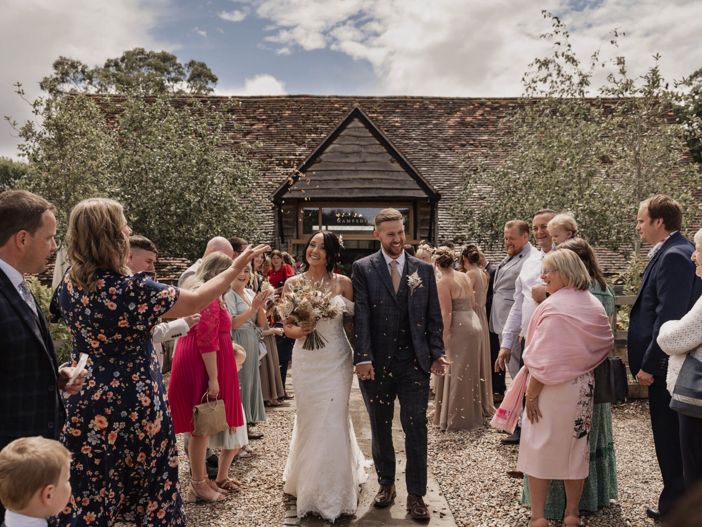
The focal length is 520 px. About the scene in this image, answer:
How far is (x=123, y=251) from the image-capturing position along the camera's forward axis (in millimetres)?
2708

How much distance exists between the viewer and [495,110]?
22.7 metres

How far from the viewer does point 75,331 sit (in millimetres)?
2735

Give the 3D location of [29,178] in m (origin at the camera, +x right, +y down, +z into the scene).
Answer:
(-6.86, -1.80, 11.16)

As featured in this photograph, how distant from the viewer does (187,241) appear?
42.7 feet

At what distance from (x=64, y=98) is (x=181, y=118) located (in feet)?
10.6

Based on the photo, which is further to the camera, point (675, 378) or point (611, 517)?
point (611, 517)

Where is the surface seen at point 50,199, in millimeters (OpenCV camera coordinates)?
(-5904, -1258, 10277)

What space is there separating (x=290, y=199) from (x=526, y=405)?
13134 millimetres

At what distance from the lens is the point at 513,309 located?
592 cm

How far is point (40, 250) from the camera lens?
2535 millimetres

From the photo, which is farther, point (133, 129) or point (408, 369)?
point (133, 129)

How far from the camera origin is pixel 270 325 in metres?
8.81

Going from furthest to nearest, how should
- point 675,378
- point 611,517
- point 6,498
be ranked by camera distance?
1. point 611,517
2. point 675,378
3. point 6,498

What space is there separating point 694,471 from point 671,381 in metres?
0.57

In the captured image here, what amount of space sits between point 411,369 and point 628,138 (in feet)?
31.6

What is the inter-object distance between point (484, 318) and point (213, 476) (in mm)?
4373

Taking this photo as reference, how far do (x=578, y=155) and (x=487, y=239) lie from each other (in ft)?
13.4

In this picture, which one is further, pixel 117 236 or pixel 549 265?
pixel 549 265

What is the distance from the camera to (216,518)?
429 cm

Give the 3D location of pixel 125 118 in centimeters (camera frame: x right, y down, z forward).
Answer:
(-565, -363, 1309)

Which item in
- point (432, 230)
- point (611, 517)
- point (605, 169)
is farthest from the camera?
point (432, 230)

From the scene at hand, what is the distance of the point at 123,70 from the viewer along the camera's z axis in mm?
33784
